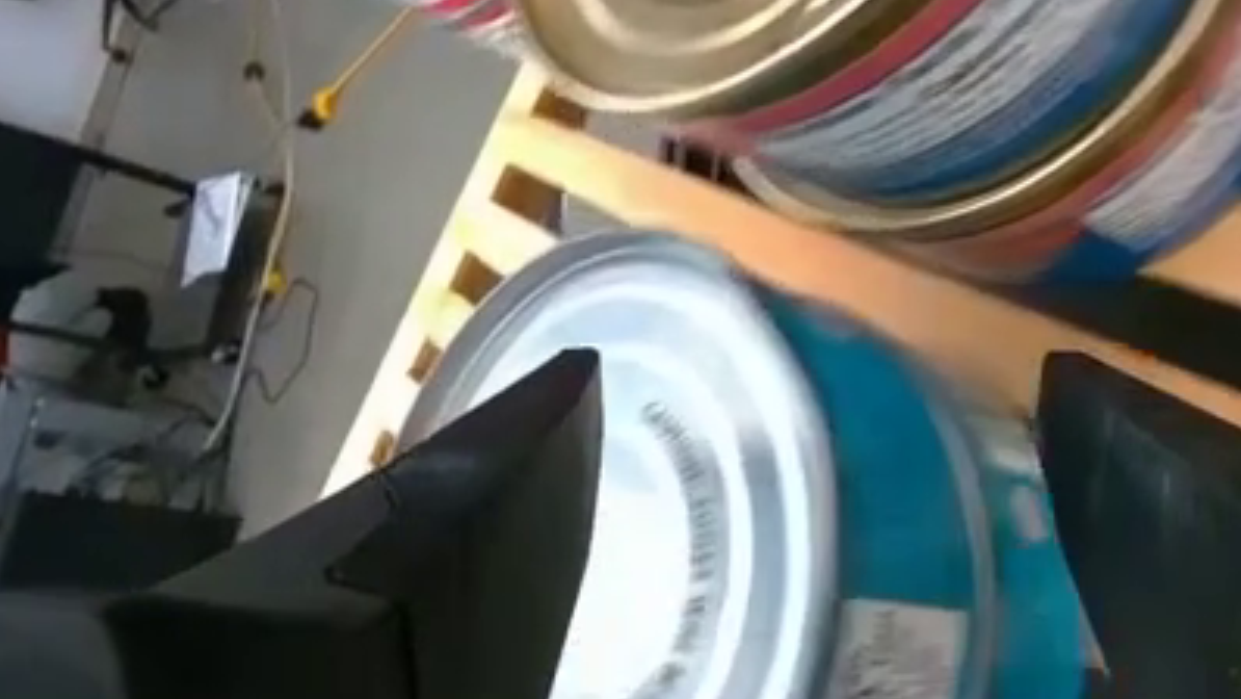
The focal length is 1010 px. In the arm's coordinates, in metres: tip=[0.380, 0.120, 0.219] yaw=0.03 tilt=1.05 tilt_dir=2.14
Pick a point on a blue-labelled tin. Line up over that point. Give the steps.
Blue-labelled tin: at (824, 625)
Where the gripper would land: (857, 400)
Error right in the image ≈ -0.004 m
Error up in the image ≈ -0.024 m
Image right, in the arm's axes = (cos(yaw), sin(yaw)) = (cos(0.03), sin(0.03)) = (1.000, 0.030)
Image up, in the arm's axes = (-sin(yaw), cos(yaw)) = (-0.030, 1.000)
Move = error right × image right + error up × image up = -0.004 × (1.000, 0.030) + (-0.024) × (-0.030, 1.000) = (-0.003, -0.024) m
Target = tip + move = (0.380, 0.120) + (-0.003, -0.024) = (0.377, 0.096) m
Length of the move = √((-0.003)² + (-0.024)²) = 0.024 m
Lined up already (within 0.02 m)? 0.024 ≥ 0.02, so no
